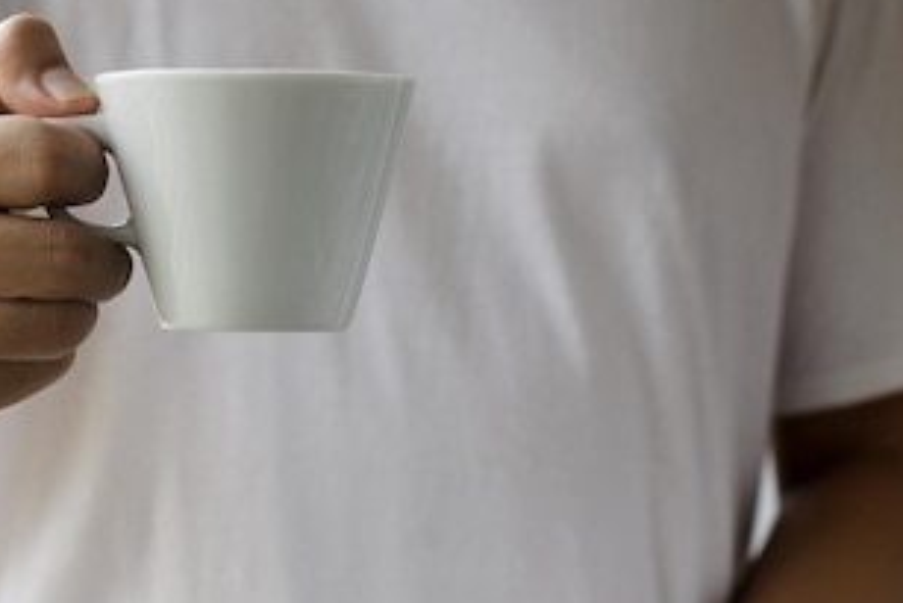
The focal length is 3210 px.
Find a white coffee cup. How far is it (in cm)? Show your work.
Position in the image: (251, 189)
Edges: (63, 122), (380, 216)
Size in the image = sqrt((380 - 63)^2 + (216 - 122)^2) = 331 px
Real size ≈ 9.7 cm
Depth = focal length * real size / size in the image = 3210 * 9.7 / 331 = 94.1 cm
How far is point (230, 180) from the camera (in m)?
0.934
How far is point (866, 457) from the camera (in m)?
1.412
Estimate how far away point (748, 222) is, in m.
1.321
